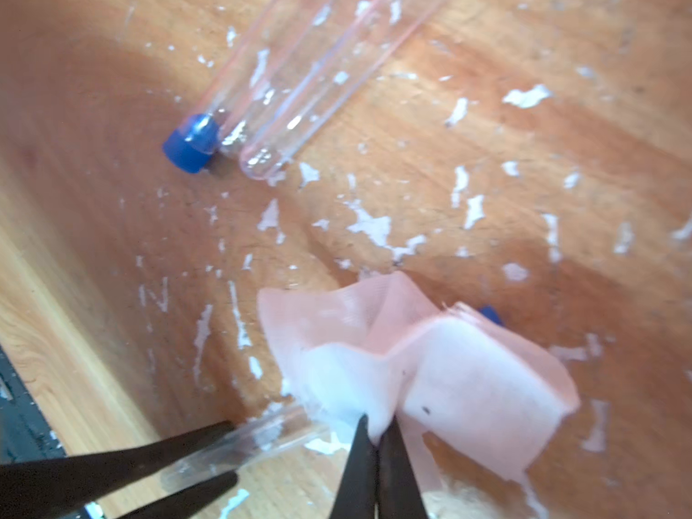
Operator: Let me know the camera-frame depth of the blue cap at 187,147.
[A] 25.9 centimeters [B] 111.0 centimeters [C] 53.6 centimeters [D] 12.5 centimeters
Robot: D
